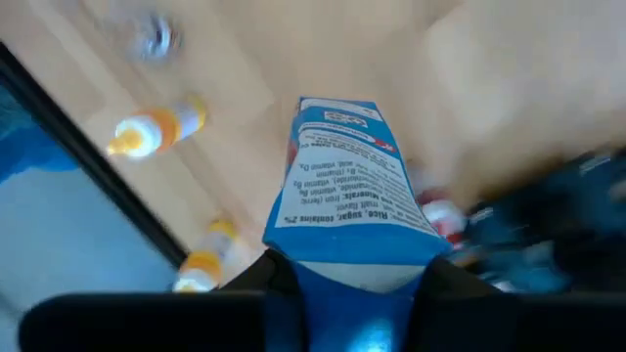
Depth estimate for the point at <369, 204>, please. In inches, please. It's roughly 3.1 inches from the lens.
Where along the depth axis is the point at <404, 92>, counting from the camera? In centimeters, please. It's about 28.9 centimeters away.
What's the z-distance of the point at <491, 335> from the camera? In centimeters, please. About 4.2 centimeters.
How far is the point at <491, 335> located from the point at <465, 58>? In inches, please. It's about 11.2 inches.
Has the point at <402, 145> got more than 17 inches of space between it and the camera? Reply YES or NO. NO
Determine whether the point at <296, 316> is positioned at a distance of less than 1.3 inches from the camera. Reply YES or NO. NO
